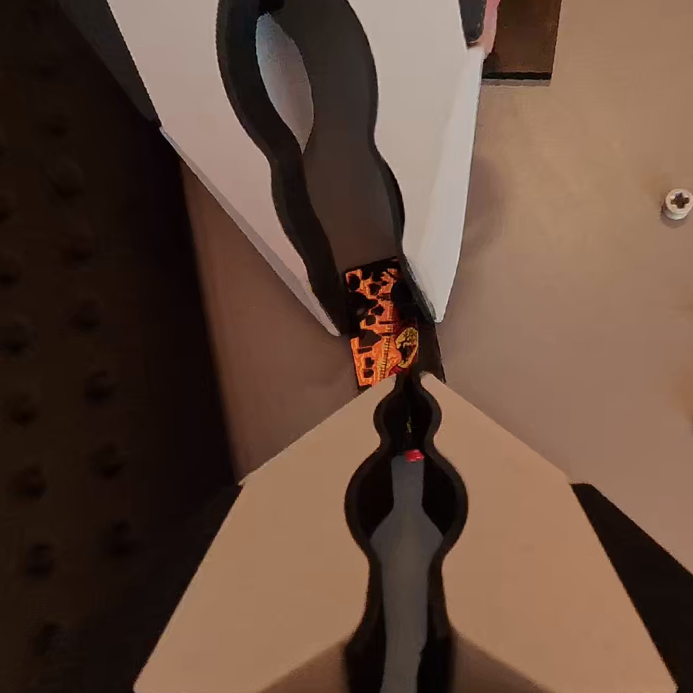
[request] For this image, determine the depth of pixel (80, 455). (Unit: centimeters)
[reply] ~16.4cm
[request] Give me the range from the camera to pixel (632, 135). (Unit: centimeters)
[reply] ~17.1cm
[request] Estimate depth: pixel (398, 384). (Unit: centimeters)
[reply] ~12.5cm
[request] distance camera pixel (315, 24)
(Unit: centimeters)
[reply] ~21.3cm
